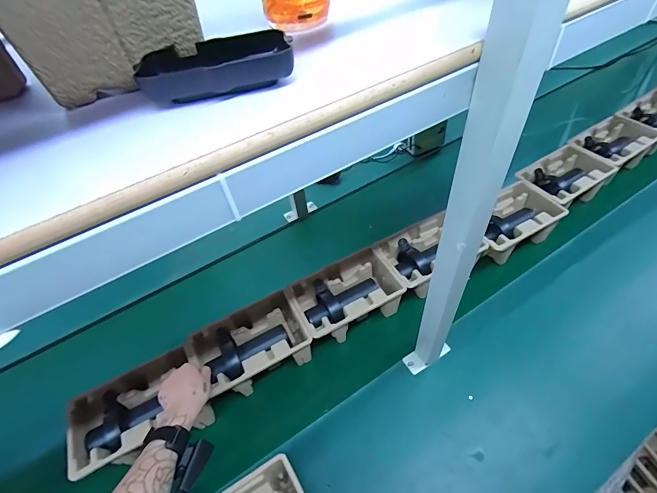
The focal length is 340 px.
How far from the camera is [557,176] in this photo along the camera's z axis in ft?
3.081

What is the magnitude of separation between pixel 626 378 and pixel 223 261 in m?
0.958

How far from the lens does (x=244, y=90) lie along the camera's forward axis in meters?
0.256

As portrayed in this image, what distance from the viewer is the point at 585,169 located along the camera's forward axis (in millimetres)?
952

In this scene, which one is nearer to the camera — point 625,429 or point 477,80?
point 477,80

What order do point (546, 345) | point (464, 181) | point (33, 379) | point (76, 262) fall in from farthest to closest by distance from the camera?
point (33, 379) → point (546, 345) → point (464, 181) → point (76, 262)

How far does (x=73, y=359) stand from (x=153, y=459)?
669mm

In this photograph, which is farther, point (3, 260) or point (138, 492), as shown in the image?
point (138, 492)

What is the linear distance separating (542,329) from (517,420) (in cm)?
21.6

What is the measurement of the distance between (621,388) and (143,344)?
3.769 feet

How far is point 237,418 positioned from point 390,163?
87.2 cm

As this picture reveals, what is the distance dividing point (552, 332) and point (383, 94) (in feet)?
2.385

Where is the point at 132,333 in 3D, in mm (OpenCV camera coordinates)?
(-550, 244, 964)

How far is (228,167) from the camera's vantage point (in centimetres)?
22.4

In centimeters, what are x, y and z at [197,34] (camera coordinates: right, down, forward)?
(-10.3, -16.7, 27.1)

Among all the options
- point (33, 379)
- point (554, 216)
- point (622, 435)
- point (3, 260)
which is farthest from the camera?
point (33, 379)

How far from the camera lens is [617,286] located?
0.821m

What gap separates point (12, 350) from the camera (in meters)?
0.793

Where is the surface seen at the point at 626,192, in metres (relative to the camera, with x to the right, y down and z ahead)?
(0.872, -0.158, 1.006)

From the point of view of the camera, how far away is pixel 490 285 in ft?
2.757

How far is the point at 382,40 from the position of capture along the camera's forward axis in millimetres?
328

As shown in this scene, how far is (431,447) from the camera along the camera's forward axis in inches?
24.68

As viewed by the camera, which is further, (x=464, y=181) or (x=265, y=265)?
(x=265, y=265)
